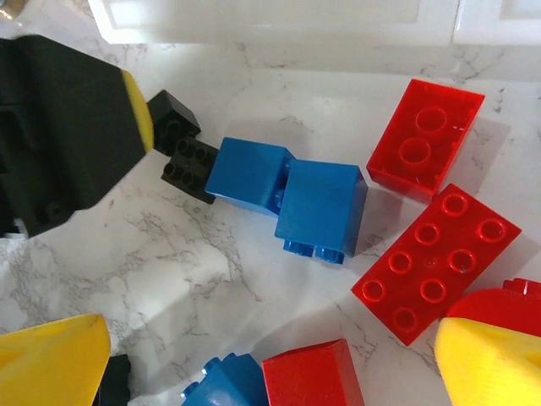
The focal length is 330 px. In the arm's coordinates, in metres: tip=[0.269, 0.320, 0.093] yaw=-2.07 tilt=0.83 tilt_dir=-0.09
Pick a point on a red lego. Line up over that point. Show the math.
Red lego: pixel (313, 375)
Where the gripper would land: (338, 326)
Gap right in the picture ≈ -0.004 m
Gap up in the picture ≈ -0.018 m
Picture right, in the arm's axes = (cos(yaw), sin(yaw)) = (cos(-2.07), sin(-2.07)) = (-0.479, -0.878)
Picture up, in the arm's axes = (-sin(yaw), cos(yaw)) = (0.878, -0.479)
Move = gap right × picture right + gap up × picture up = -0.004 × (-0.479, -0.878) + (-0.018) × (0.878, -0.479) = (-0.014, 0.012) m
New position = tip + move = (0.269, 0.320) + (-0.014, 0.012) = (0.255, 0.332) m
Length of the move = √((-0.014)² + 0.012²) = 0.018 m
Already lined up (within 0.02 m)? 0.018 < 0.02, so yes
